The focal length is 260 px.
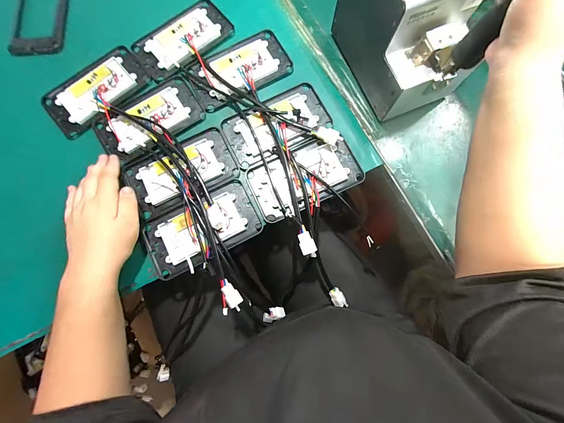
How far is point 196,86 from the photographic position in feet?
1.342

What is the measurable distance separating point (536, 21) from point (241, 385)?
16.16 inches

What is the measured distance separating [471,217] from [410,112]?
8.07 inches

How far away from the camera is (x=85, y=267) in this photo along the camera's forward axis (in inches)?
11.38

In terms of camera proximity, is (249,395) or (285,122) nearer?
(249,395)

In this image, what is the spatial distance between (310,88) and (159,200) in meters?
0.283

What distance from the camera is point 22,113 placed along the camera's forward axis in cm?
47.3

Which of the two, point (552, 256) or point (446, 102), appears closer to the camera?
point (552, 256)

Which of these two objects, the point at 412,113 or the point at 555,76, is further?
the point at 412,113

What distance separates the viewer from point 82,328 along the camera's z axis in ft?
0.953

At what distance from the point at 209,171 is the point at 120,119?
0.527ft

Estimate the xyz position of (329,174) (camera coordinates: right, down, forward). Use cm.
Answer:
(6.8, -5.3, 37.2)

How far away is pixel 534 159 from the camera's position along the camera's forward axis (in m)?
0.242

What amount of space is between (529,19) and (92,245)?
1.513 feet

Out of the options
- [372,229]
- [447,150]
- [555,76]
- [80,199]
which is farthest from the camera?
[372,229]

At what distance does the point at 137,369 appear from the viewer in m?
0.852

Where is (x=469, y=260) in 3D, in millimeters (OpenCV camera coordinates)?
(204, 54, 283)

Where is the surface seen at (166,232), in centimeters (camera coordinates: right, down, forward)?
(-16.2, 2.9, 36.3)

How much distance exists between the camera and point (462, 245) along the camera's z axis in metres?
0.292

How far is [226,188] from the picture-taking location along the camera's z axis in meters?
0.376

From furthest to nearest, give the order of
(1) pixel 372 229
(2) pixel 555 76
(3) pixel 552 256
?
1. (1) pixel 372 229
2. (3) pixel 552 256
3. (2) pixel 555 76

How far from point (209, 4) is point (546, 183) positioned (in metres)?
0.536

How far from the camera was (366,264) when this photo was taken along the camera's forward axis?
0.476 m
